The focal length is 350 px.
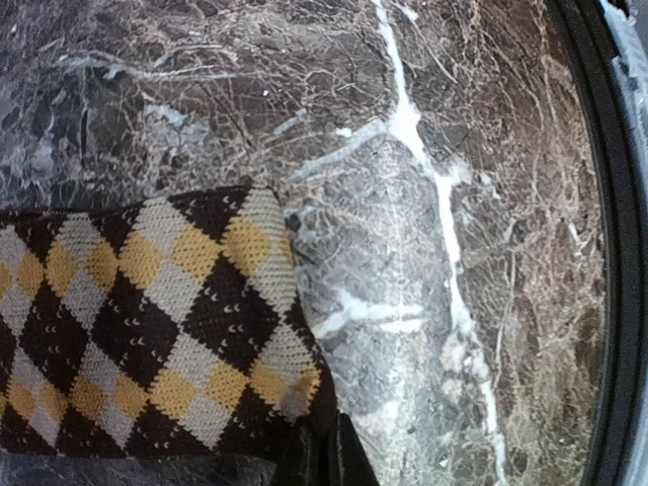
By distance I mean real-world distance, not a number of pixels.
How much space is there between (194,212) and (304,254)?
0.04 meters

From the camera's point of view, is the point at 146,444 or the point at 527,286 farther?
the point at 527,286

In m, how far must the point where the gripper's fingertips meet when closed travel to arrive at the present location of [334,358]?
0.02

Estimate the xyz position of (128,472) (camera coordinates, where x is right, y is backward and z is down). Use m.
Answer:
(-0.066, -0.091, 0.080)

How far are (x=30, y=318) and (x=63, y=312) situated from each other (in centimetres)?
1.4

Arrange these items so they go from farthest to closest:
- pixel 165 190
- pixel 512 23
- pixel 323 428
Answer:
pixel 512 23
pixel 165 190
pixel 323 428

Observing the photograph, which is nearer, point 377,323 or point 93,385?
point 93,385

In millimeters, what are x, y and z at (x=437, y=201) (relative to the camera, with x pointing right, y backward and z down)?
(43, -117, -15)

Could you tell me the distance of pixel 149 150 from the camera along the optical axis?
103 mm

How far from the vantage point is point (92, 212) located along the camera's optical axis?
8.9 centimetres

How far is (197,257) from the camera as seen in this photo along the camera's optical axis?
90 millimetres

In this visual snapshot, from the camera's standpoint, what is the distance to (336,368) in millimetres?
107

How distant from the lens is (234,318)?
0.300 feet

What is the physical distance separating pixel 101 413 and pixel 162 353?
3.1 cm

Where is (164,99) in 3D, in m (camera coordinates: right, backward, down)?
(-0.052, -0.105, -0.050)

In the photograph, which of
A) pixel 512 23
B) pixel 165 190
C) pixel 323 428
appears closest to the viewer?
pixel 323 428

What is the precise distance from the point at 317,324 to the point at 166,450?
0.06 meters

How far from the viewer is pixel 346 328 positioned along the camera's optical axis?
0.356 ft

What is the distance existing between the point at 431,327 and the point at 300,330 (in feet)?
0.16

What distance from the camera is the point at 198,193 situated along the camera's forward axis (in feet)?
0.30

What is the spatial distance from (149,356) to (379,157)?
9.6 centimetres

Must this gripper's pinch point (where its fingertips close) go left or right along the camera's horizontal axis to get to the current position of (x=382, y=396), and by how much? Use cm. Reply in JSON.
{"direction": "right", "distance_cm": 2.0}

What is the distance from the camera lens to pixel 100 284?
8.6 cm

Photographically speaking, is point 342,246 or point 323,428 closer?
point 323,428

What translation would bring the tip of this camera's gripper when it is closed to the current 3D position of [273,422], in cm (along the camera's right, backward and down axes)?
(-1.4, 0.0, -0.1)

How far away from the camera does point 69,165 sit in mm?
97

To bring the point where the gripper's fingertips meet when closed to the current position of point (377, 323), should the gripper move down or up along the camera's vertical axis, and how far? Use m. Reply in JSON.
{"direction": "up", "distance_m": 0.026}
